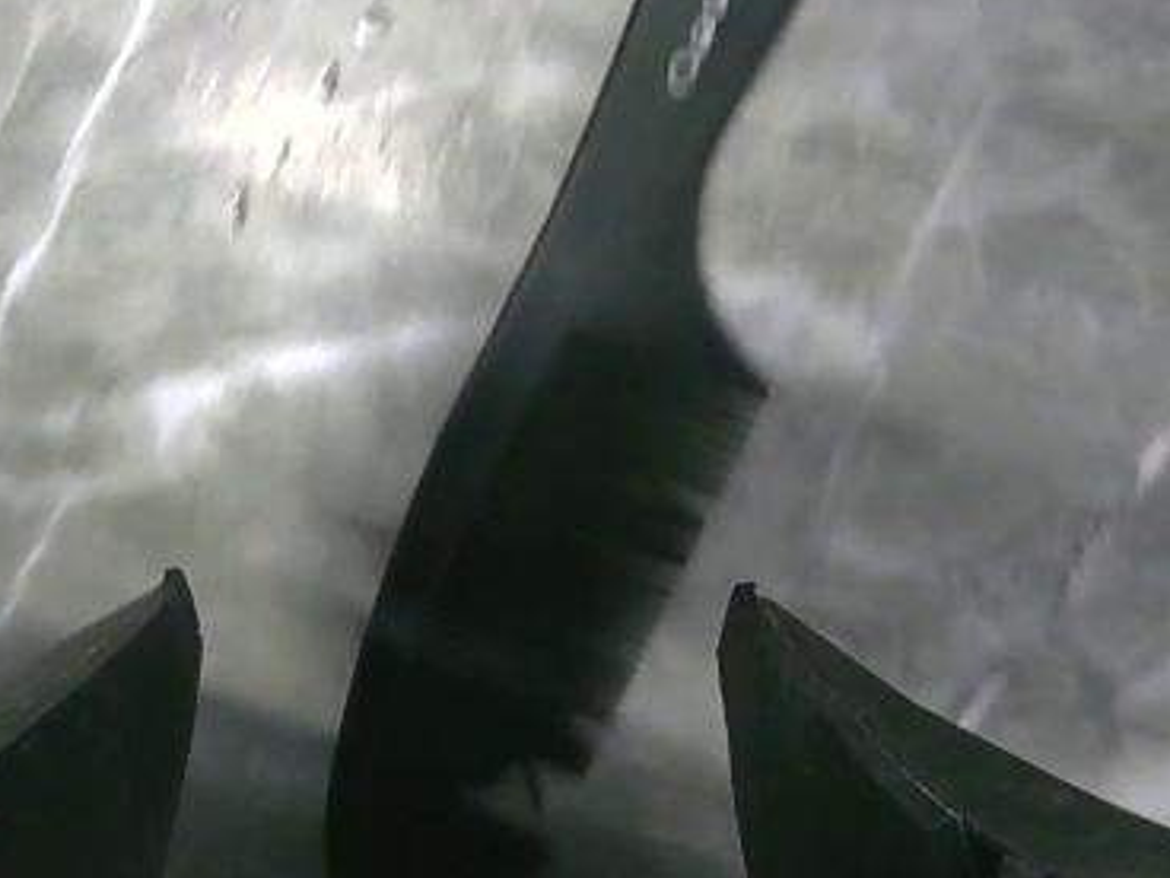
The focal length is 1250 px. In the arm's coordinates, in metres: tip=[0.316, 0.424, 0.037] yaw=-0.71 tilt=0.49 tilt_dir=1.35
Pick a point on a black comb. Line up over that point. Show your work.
Black comb: pixel (596, 427)
Where the gripper would land: (496, 543)
Gap right in the image ≈ 0.013 m
Gap up in the image ≈ 0.018 m
Image right, in the arm's axes = (cos(yaw), sin(yaw)) = (cos(-0.71), sin(-0.71)) = (0.758, -0.652)
Image up, in the arm's axes = (-sin(yaw), cos(yaw)) = (0.652, 0.758)
Move = gap right × image right + gap up × image up = 0.013 × (0.758, -0.652) + 0.018 × (0.652, 0.758) = (0.022, 0.005) m
Target = tip + move = (0.316, 0.424) + (0.022, 0.005) = (0.338, 0.429) m
Length of the move = √(0.022² + 0.005²) = 0.023 m
Lined up already (within 0.02 m)? 0.023 ≥ 0.02, so no
